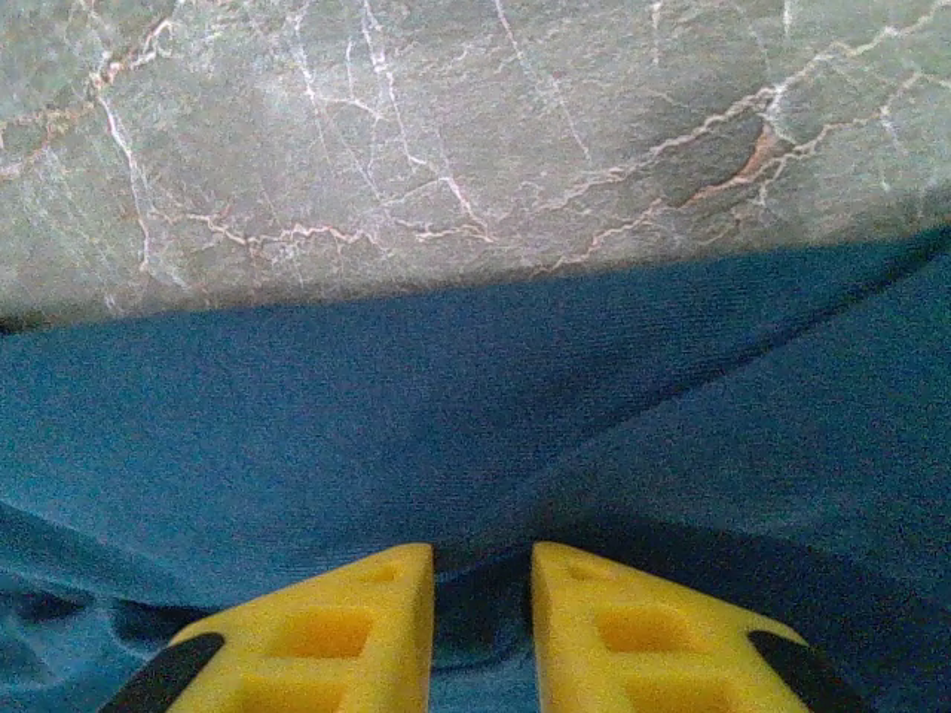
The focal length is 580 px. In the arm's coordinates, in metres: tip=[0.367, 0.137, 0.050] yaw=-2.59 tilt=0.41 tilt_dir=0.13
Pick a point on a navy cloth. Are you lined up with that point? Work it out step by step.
Navy cloth: pixel (724, 427)
Where the gripper would land: (511, 525)
Gap right in the image ≈ 0.033 m
Gap up in the image ≈ 0.022 m
Image right, in the arm's axes = (cos(yaw), sin(yaw)) = (cos(-2.59), sin(-2.59)) = (-0.852, -0.524)
Image up, in the arm's axes = (-sin(yaw), cos(yaw)) = (0.524, -0.852)
Move = gap right × image right + gap up × image up = 0.033 × (-0.852, -0.524) + 0.022 × (0.524, -0.852) = (-0.017, -0.036) m
Goal = tip + move = (0.367, 0.137) + (-0.017, -0.036) = (0.350, 0.101) m
Length of the move = √((-0.017)² + (-0.036)²) = 0.040 m
Lined up (within 0.02 m)? 0.040 ≥ 0.02, so no
